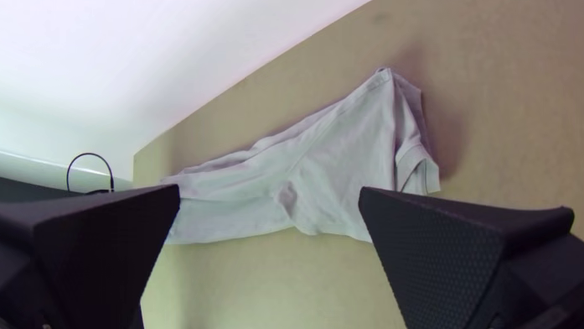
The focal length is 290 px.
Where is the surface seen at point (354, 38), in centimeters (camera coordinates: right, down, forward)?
(9.9, -18.9, 40.3)

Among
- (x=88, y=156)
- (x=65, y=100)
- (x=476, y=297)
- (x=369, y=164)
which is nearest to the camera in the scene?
(x=476, y=297)

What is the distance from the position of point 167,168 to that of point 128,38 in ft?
1.30

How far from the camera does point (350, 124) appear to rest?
0.38m

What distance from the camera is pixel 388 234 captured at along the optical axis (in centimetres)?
9.1

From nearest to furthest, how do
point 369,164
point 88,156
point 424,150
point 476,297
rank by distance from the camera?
point 476,297, point 424,150, point 369,164, point 88,156

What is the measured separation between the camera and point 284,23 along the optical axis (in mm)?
454

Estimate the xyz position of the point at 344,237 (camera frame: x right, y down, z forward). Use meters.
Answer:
(0.073, 0.101, 0.384)

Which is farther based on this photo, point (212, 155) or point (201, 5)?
point (212, 155)

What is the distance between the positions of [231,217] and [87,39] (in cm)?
43.2

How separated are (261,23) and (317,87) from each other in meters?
0.15

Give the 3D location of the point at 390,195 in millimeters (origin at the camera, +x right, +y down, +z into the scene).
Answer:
(32, 11, 89)

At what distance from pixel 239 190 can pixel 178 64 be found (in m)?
0.28

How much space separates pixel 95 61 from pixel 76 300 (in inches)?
22.37

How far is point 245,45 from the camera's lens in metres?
0.50

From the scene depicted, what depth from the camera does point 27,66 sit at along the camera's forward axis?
38.6 cm

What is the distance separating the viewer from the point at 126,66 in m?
0.48

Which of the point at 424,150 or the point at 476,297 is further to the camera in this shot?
the point at 424,150

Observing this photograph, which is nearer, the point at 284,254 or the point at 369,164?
the point at 369,164

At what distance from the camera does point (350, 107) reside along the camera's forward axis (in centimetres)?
37.1

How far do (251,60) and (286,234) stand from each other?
338 millimetres

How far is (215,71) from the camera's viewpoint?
55.6 centimetres

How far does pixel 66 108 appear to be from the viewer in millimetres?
565
